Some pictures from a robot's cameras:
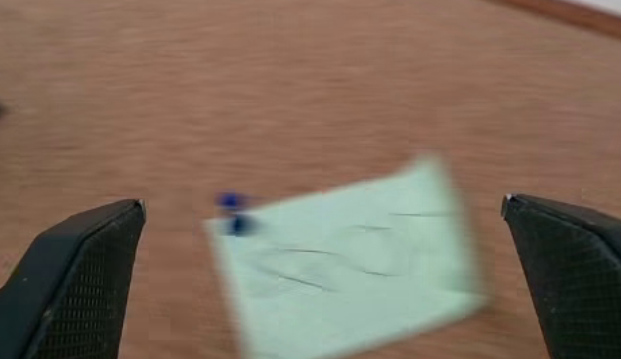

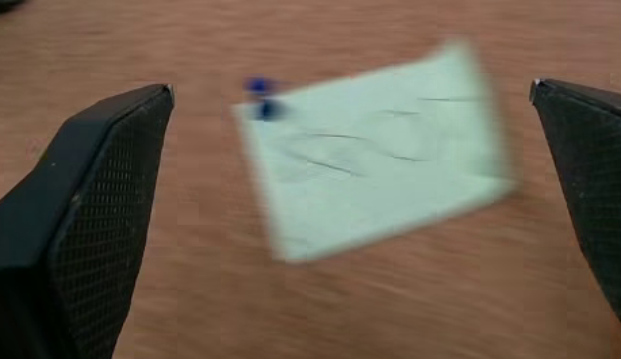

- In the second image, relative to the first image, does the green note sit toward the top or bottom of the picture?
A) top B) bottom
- A
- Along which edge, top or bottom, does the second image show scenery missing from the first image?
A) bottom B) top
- A
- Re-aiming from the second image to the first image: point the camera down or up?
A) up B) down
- A
